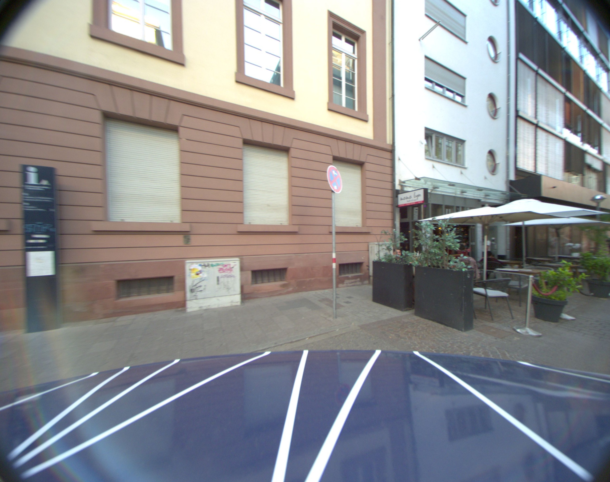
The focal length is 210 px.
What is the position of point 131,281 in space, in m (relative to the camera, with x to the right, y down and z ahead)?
(-3.52, 0.78, 4.33)

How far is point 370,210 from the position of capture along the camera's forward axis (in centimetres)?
716

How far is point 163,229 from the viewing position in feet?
15.8

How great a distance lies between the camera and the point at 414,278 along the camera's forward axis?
179 inches

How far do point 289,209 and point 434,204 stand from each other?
6.38m

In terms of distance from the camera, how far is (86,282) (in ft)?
13.3

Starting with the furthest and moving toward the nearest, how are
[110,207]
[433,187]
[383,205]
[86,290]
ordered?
[433,187] > [383,205] > [110,207] > [86,290]

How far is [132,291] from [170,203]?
2.05 m

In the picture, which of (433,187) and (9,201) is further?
(433,187)

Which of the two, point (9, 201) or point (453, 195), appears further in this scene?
point (453, 195)

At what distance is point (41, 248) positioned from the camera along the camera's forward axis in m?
3.58

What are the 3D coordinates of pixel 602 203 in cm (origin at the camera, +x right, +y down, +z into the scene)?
(1453, -196, 1050)

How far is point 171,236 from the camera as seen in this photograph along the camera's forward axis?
463cm

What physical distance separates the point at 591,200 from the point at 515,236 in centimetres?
334

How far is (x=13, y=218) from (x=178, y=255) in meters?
2.52

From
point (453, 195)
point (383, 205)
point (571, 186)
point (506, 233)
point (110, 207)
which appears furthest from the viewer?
point (571, 186)

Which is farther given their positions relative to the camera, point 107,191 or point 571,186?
point 571,186

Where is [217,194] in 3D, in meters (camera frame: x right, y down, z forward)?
(-2.10, -1.15, 5.06)

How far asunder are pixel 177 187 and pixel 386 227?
6.28 meters

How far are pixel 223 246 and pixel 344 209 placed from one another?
3.90 meters

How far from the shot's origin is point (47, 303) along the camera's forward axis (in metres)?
3.64

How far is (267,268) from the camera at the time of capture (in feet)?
18.4

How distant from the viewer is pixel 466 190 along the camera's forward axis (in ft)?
32.1
